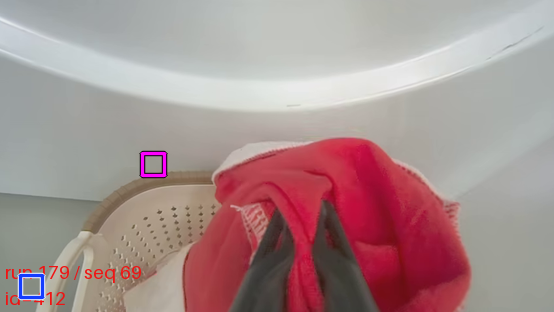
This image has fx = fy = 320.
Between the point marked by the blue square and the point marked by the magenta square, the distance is 197 millimetres.
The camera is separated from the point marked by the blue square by 349 millimetres.
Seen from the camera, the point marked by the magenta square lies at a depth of 325 millimetres.
